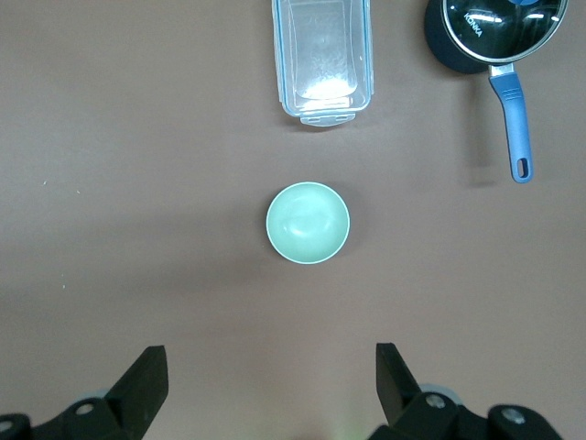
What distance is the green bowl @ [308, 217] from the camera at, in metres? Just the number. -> 0.606
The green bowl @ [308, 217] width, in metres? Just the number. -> 0.138
